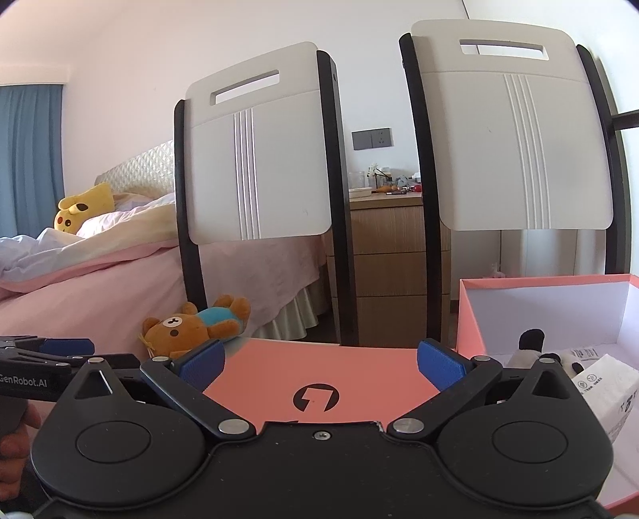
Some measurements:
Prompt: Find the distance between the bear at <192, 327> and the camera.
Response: 17.7 in

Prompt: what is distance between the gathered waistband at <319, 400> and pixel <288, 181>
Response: I can't see the gathered waistband here.

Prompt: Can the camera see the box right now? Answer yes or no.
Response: Yes

